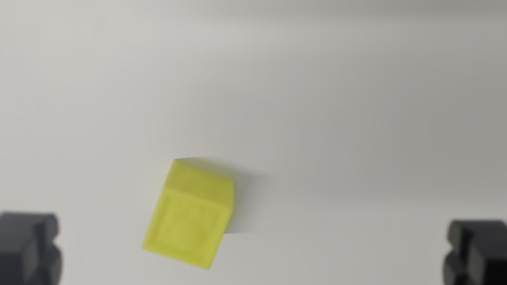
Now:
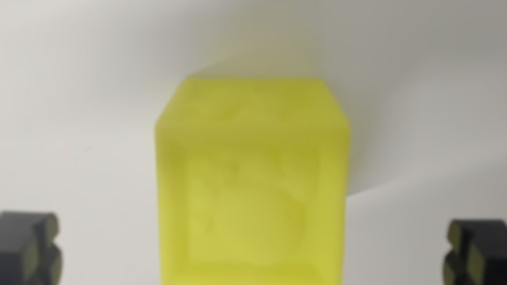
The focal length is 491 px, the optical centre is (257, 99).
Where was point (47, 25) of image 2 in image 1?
[126, 118]
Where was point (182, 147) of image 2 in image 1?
[172, 195]
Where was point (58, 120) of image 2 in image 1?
[113, 158]
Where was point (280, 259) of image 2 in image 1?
[192, 247]
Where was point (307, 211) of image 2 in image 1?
[208, 233]
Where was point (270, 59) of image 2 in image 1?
[215, 163]
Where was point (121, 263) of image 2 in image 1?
[115, 230]
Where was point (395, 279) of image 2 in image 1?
[237, 276]
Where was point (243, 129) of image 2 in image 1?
[196, 196]
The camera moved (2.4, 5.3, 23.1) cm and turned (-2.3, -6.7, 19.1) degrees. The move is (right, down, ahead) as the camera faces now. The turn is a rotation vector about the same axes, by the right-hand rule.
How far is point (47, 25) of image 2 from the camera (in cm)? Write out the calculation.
In image 1: (126, 118)
Lens distortion: small
Without the rotation = (126, 118) rotated by (2.3, 6.7, -19.1) degrees = (195, 130)
Parallax in x = 195 - 47 = 148 px
Pixels from centre = 195 - 257 = -62 px
Depth = (focal length * move right - pixels from centre * move ahead) / parallax = (491 * 2.4 - (-62) * 23.1) / 148 = (1178.4 - (-1432.2)) / 148 = 2610.6 / 148 = 17.6 cm
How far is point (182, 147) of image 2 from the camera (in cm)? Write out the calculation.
In image 1: (172, 195)
Lens distortion: small
Without the rotation = (172, 195) rotated by (2.3, 6.7, -19.1) degrees = (262, 187)
Parallax in x = 262 - 182 = 80 px
Pixels from centre = 262 - 257 = 5 px
Depth = (focal length * move right - pixels from centre * move ahead) / parallax = (491 * 2.4 - 5 * 23.1) / 80 = (1178.4 - 115.5) / 80 = 1062.9 / 80 = 13.3 cm
